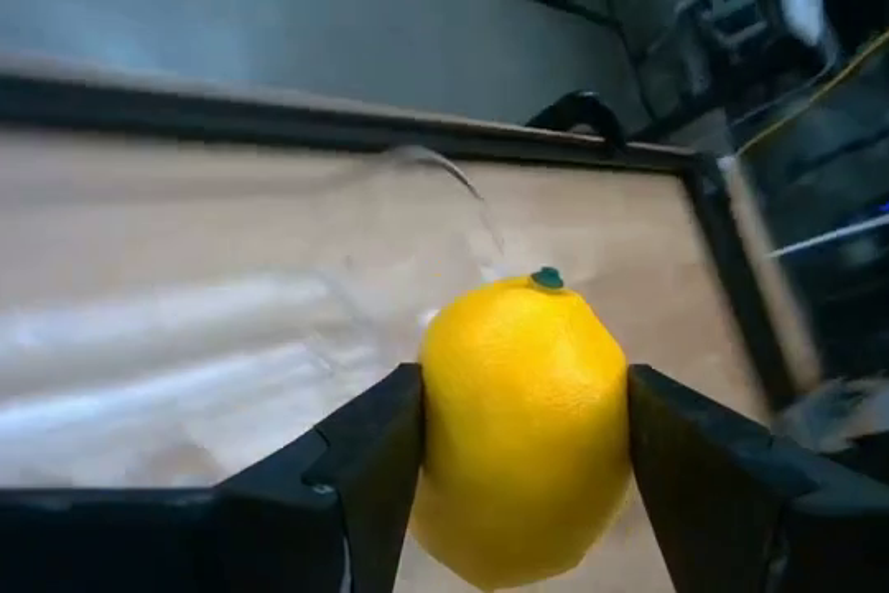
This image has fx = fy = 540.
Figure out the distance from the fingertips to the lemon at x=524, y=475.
2.1cm
